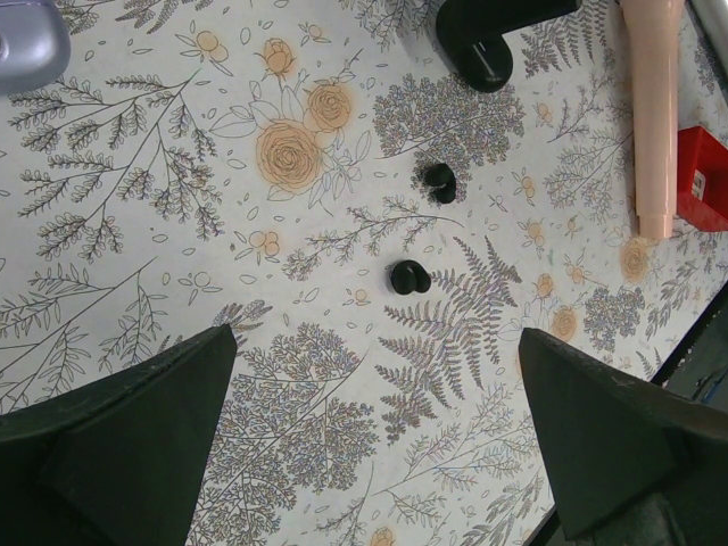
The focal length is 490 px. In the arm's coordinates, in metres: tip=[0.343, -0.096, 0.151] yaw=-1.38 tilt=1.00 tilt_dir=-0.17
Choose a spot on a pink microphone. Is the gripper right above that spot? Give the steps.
Pink microphone: pixel (651, 27)
Spot straight below the gripper: (255, 319)
Error right in the picture: about 0.313 m
Error up in the picture: about 0.233 m
Picture right, in the arm's axes = (cos(yaw), sin(yaw)) = (cos(-1.38), sin(-1.38)) = (0.190, -0.982)
Picture up, in the arm's axes = (-sin(yaw), cos(yaw)) = (0.982, 0.190)
Move = error right * picture right + error up * picture up = 0.313 * (0.190, -0.982) + 0.233 * (0.982, 0.190) = (0.288, -0.263) m
Goal = tip + move = (0.343, -0.096) + (0.288, -0.263) = (0.631, -0.359) m
Length of the move = sqrt(0.288^2 + (-0.263)^2) = 0.390 m
Lined up (within 0.02 m)? 0.390 >= 0.02, so no
